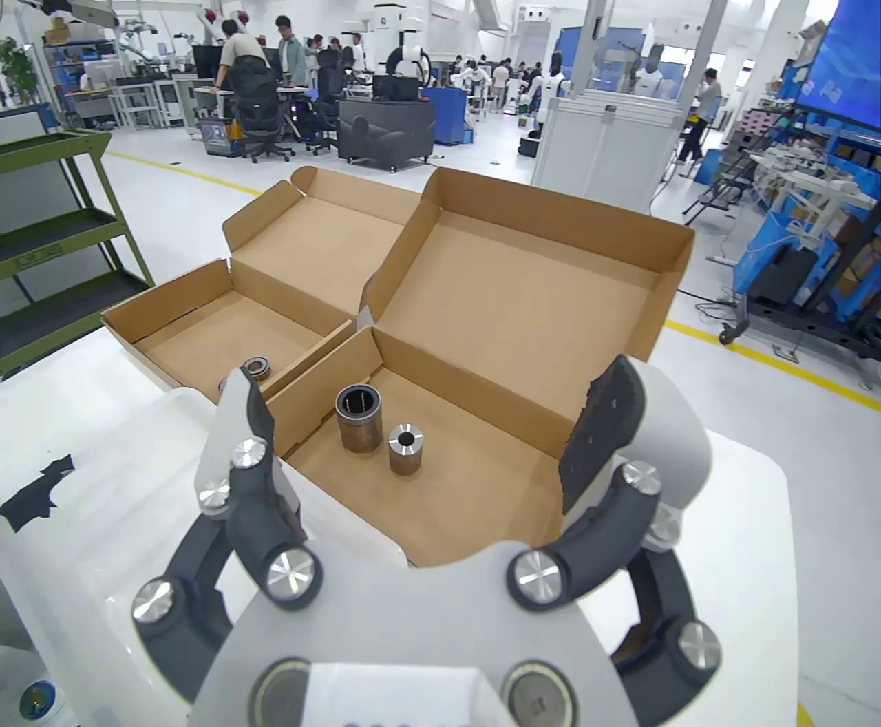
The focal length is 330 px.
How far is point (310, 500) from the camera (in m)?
0.270
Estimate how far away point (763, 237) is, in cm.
148.9
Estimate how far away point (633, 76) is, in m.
1.768
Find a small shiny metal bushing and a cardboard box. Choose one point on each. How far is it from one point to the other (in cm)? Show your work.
Small shiny metal bushing: pixel (405, 440), depth ≈ 36.3 cm
Cardboard box: pixel (307, 243), depth ≈ 57.8 cm
Gap across the image ≈ 34.2 cm
Depth gap = 57.8 − 36.3 = 21.5 cm
Total distance = √(gap across the image² + depth gap²) = √(34.2² + 21.5²) = 40.4 cm
